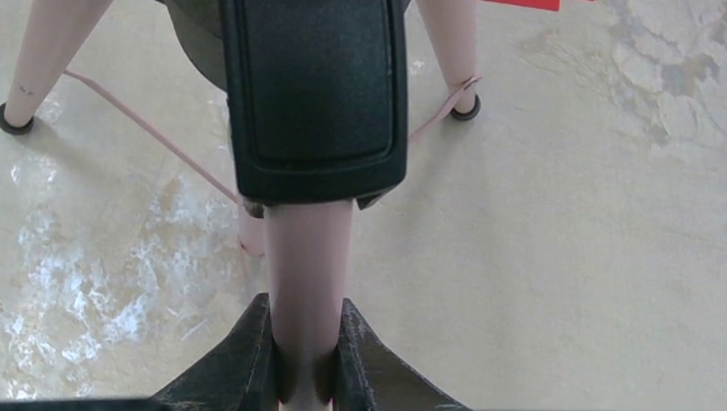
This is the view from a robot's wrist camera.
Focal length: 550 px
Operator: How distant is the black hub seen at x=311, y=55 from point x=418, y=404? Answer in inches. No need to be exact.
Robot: Taking depth into account, point x=418, y=404 and the black hub seen at x=311, y=55 are 2 inches apart.
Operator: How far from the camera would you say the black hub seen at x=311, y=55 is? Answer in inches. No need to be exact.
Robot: The estimated depth of the black hub seen at x=311, y=55 from the camera is 3 inches.
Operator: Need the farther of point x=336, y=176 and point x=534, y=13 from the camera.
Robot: From the camera's viewpoint, the farther of point x=336, y=176 and point x=534, y=13 is point x=534, y=13.
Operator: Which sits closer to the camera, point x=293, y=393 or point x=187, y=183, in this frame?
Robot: Point x=293, y=393 and point x=187, y=183 differ in depth, and the closer of them is point x=293, y=393.
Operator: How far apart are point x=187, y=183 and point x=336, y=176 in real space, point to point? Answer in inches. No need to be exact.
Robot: Between point x=187, y=183 and point x=336, y=176, the distance is 11 inches.
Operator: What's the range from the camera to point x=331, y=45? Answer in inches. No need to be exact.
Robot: Relative to the camera, point x=331, y=45 sits at a depth of 3 inches.
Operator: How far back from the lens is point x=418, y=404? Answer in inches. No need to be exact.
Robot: By my estimate, point x=418, y=404 is 3 inches from the camera.
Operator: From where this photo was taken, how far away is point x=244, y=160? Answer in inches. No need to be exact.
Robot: Along the camera's viewing axis, point x=244, y=160 is 3 inches out.
